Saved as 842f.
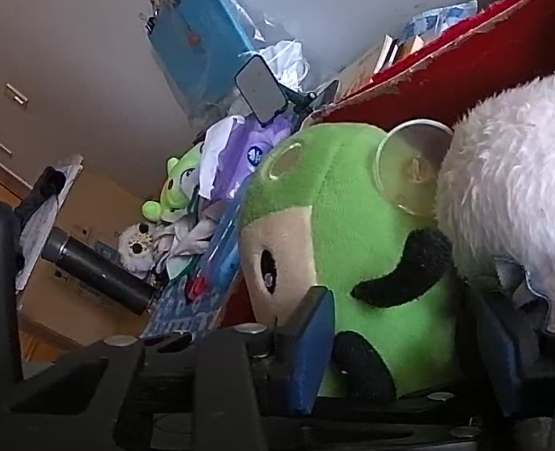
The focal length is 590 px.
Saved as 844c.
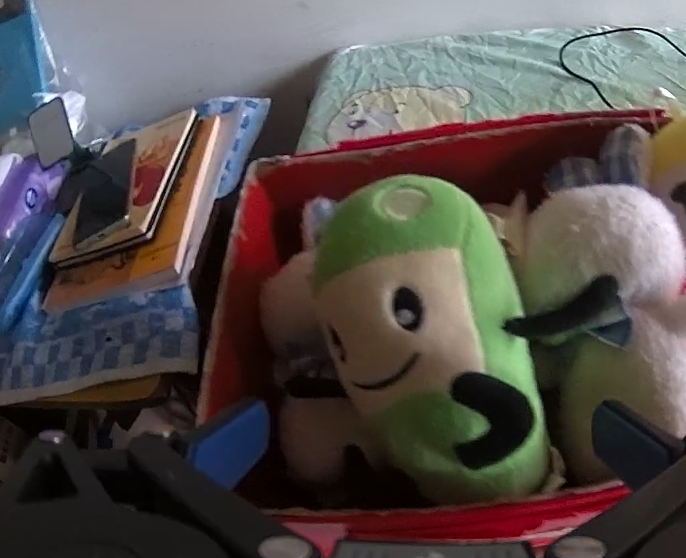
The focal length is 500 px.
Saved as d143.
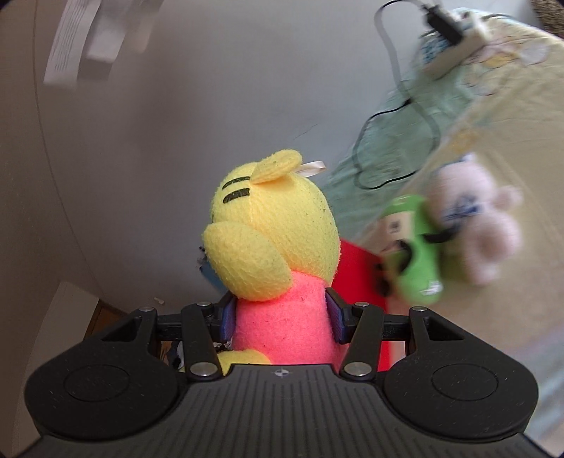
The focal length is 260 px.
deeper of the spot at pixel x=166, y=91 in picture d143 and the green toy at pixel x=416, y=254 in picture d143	The spot at pixel x=166, y=91 in picture d143
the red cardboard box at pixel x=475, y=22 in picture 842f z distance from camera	22.4 centimetres
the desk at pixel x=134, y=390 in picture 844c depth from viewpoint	38.3 centimetres
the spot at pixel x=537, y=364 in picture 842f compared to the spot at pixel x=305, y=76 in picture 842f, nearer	The spot at pixel x=537, y=364 in picture 842f
